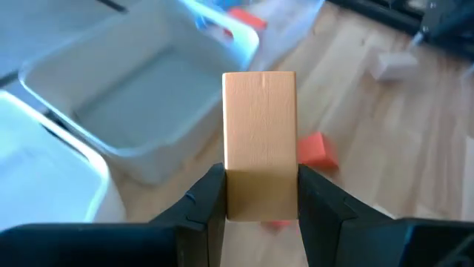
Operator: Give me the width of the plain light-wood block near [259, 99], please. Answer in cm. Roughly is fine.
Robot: 3 cm
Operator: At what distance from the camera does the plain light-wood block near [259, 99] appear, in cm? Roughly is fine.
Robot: 10 cm
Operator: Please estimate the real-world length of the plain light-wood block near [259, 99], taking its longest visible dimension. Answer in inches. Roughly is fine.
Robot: 2 in
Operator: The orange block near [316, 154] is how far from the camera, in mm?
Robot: 256 mm
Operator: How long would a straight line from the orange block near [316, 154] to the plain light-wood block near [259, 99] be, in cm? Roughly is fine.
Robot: 18 cm
